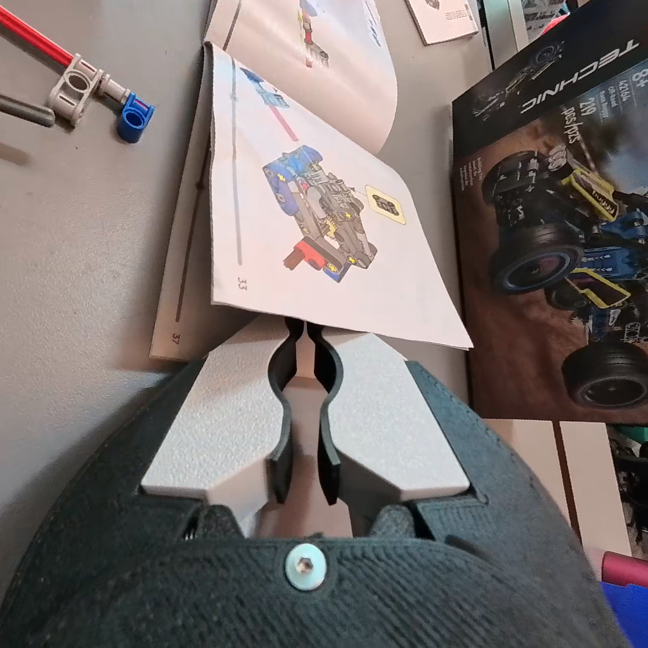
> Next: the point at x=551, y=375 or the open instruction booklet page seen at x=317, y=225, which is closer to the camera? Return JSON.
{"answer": "open instruction booklet page seen at x=317, y=225"}
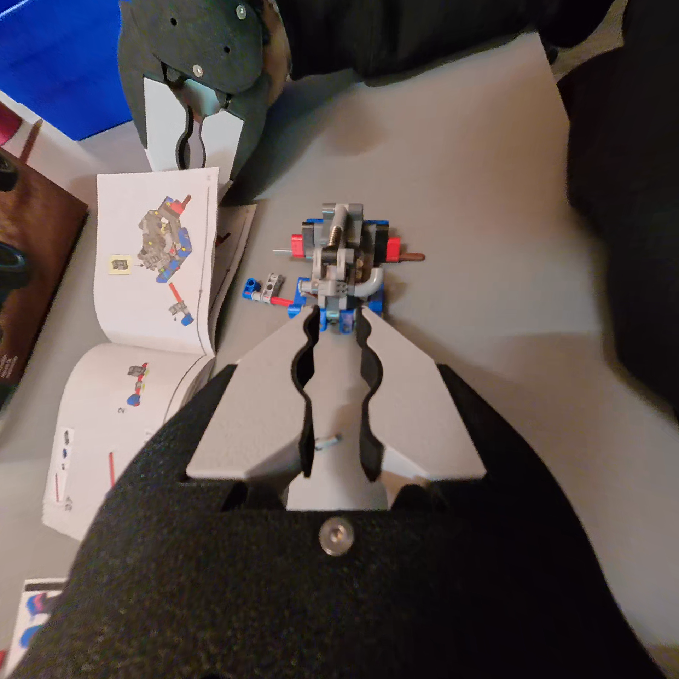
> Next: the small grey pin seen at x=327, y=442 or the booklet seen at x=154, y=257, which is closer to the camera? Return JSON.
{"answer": "small grey pin"}
